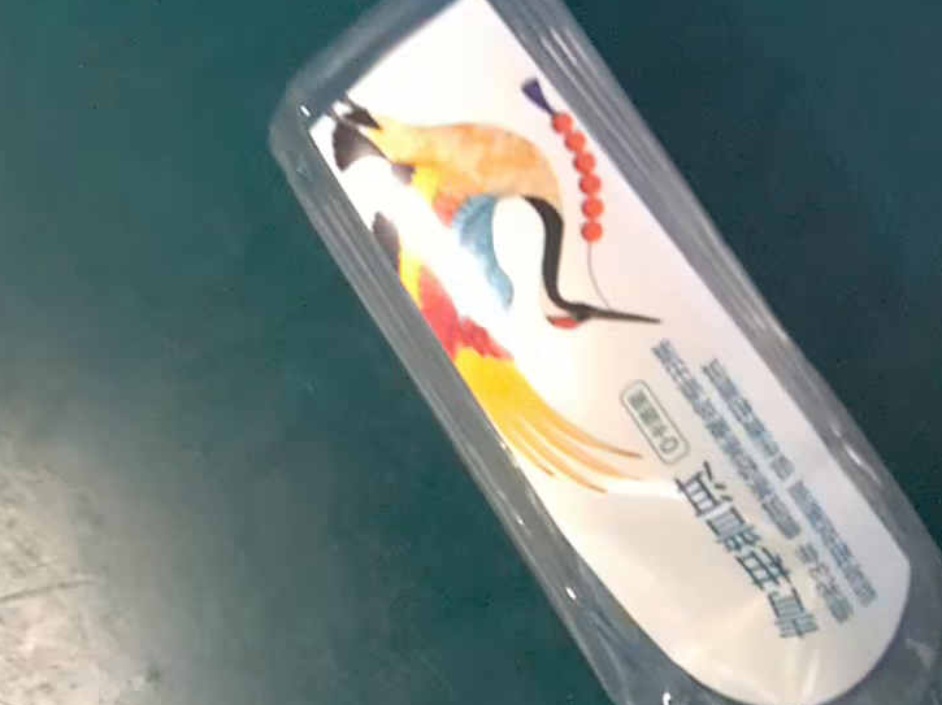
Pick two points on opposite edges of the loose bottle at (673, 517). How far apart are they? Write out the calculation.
Actual span ≈ 5.4 cm
Edge pixels: (548, 597), (845, 410)
Span in the image = sqrt((845 - 548)^2 + (597 - 410)^2) = 351 px
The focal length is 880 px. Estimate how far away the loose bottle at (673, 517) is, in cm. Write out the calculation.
Depth = focal length * actual span / span in the image = 880 * 5.4 / 351 = 13.5 cm
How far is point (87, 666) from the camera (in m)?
0.21
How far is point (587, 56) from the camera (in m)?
0.14
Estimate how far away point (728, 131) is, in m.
0.20
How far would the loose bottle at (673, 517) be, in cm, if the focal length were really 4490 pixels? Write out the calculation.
Depth = focal length * actual span / span in the image = 4490 * 5.4 / 351 = 69.1 cm
